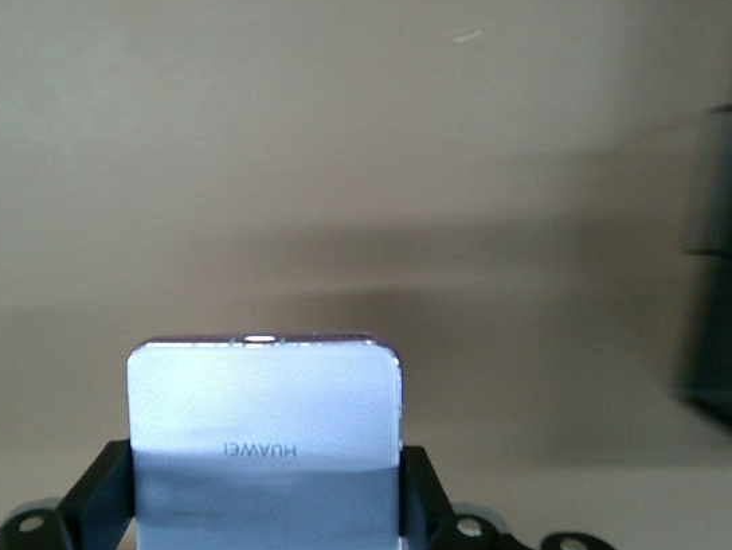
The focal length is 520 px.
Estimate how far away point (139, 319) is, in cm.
32.5
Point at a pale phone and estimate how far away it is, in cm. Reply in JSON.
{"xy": [265, 437], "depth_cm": 13.7}
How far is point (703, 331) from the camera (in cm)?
33.2
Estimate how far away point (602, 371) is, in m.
0.347
